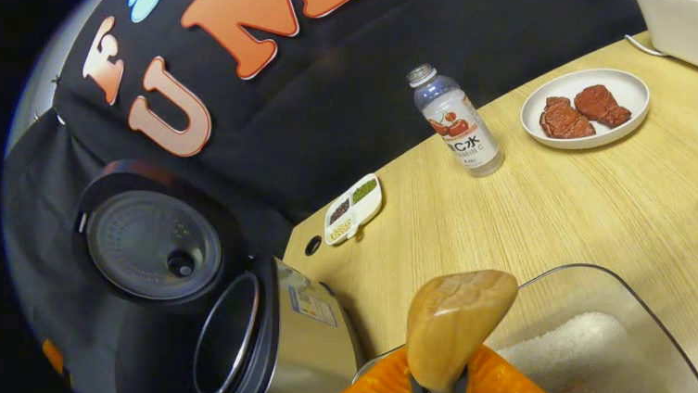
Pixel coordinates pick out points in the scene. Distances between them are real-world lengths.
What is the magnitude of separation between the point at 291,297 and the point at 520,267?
239mm

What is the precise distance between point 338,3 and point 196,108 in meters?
0.449

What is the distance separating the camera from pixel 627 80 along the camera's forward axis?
25.8 centimetres

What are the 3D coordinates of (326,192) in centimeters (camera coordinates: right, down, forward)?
(-6.3, -1.3, 82.5)

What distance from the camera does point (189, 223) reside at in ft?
1.136

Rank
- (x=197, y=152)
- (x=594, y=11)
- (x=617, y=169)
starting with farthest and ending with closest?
(x=197, y=152)
(x=594, y=11)
(x=617, y=169)

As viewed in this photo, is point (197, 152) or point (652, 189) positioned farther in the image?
point (197, 152)

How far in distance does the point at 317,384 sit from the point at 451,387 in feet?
0.592

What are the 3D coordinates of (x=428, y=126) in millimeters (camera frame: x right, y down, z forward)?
(176, -184, 645)

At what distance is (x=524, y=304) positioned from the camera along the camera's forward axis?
221mm

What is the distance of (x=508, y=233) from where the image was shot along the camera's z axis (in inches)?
11.79

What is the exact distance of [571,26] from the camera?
1.302ft

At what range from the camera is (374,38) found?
0.524 metres

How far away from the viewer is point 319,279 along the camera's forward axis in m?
0.560

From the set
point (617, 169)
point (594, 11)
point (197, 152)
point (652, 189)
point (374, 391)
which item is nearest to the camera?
point (374, 391)

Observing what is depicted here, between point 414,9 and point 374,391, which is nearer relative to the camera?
point 374,391

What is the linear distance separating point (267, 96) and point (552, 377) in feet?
2.418

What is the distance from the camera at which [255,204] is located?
2.931ft

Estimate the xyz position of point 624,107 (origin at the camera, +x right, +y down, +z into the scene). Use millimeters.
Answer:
(347, -146, 247)

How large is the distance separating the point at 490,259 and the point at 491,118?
0.350 meters

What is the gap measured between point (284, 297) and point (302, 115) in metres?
0.508

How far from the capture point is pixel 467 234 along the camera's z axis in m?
0.350

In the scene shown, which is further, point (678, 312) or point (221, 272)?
point (221, 272)
